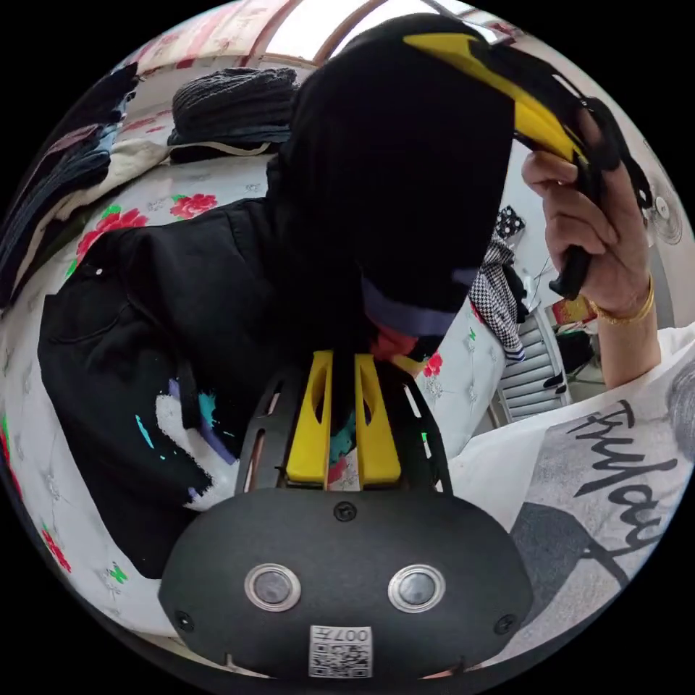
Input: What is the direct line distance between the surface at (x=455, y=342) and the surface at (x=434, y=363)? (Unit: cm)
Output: Approx. 12.5 cm
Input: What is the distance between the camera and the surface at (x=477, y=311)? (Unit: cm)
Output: Approx. 60.3 cm
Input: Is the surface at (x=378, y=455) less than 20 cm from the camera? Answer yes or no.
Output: Yes
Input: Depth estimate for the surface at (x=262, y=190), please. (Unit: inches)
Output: Approx. 13.7 in
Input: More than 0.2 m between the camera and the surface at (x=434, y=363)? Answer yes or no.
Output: Yes
